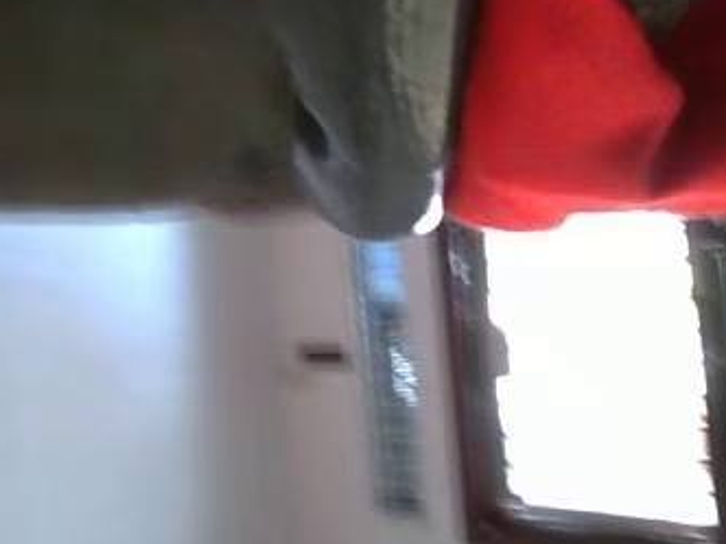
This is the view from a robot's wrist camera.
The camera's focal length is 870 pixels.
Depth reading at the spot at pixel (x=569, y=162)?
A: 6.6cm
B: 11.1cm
A: 6.6cm
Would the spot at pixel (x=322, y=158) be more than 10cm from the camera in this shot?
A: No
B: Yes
A: No
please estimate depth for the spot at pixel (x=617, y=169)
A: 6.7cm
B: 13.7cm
A: 6.7cm
